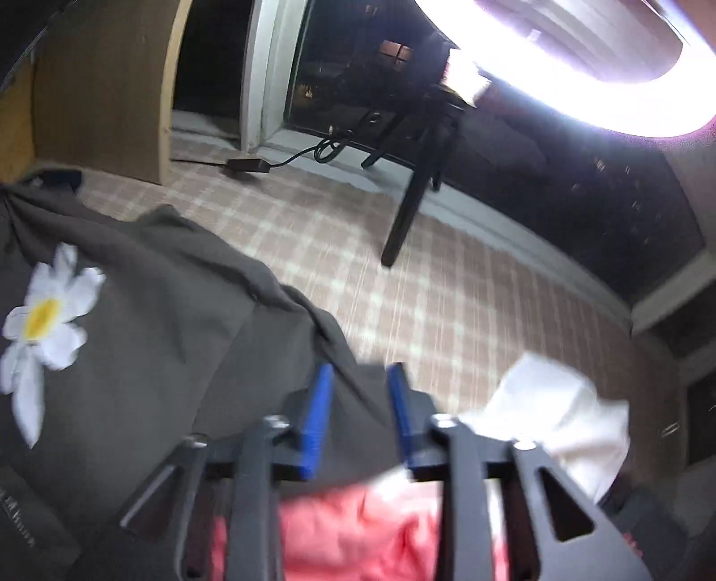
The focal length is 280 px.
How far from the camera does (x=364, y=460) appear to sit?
0.180 m

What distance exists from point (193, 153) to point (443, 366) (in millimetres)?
451

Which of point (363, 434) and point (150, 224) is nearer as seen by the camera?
point (363, 434)

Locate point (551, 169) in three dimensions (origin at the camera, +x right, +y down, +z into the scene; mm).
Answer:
(279, -182, 292)

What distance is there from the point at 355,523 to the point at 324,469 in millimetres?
51

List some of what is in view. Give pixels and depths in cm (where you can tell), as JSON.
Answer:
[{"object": "white cloth", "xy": [550, 402]}, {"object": "checked rug", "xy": [447, 291], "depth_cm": 31.1}, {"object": "power adapter", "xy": [249, 165], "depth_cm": 32.0}, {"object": "grey shirt", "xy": [170, 322], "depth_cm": 21.1}, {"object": "pink-red garment", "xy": [358, 527], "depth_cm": 15.0}, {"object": "tripod leg", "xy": [402, 219], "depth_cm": 27.9}]

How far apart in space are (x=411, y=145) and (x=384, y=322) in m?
0.260

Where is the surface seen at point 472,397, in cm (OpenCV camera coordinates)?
(11.7, 10.4, 25.0)

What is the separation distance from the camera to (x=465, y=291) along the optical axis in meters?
0.318

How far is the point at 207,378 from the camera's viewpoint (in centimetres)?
19.9

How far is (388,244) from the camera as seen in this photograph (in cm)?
29.6

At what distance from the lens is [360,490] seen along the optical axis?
0.164 metres

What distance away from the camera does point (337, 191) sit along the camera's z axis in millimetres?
347

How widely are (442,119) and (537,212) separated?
0.856 feet

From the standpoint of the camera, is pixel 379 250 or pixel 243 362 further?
pixel 379 250

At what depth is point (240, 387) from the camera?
0.204m

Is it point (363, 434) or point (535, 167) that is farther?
point (535, 167)

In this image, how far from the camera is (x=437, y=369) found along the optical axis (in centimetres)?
25.6
